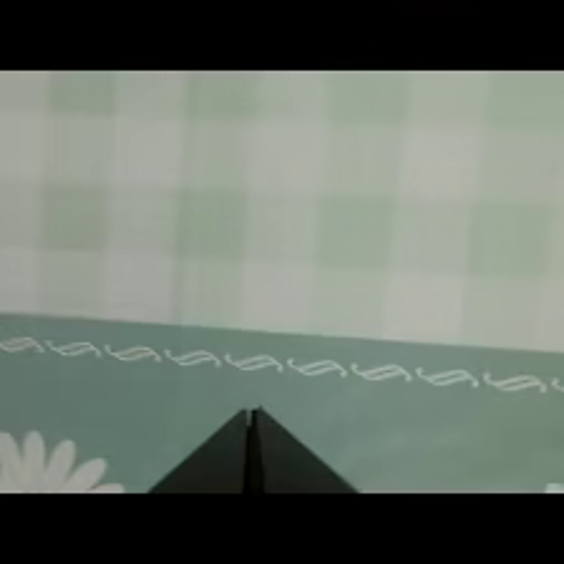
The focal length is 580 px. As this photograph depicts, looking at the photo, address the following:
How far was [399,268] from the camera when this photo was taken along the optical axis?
324 millimetres

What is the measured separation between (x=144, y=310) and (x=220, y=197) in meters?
0.081

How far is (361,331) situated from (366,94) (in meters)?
0.131

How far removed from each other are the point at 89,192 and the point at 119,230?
2.8cm

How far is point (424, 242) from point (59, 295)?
0.708 ft

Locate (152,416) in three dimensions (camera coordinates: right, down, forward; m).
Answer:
(-0.057, 0.063, 0.354)

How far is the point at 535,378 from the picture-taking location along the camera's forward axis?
0.326 meters

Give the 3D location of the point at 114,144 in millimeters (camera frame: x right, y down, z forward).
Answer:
(-76, -98, 335)

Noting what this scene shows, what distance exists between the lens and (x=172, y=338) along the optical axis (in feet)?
1.137

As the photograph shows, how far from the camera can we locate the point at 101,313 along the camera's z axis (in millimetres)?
349

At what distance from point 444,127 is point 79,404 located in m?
0.266

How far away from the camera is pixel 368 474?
344 millimetres

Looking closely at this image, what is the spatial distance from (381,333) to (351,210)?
7.2cm

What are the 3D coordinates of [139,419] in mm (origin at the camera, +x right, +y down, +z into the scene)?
(-65, 65, 355)

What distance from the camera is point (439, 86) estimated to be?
1.015ft

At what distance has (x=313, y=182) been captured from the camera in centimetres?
32.4

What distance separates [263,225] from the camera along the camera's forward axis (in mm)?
330

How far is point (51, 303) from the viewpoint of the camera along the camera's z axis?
0.350 m
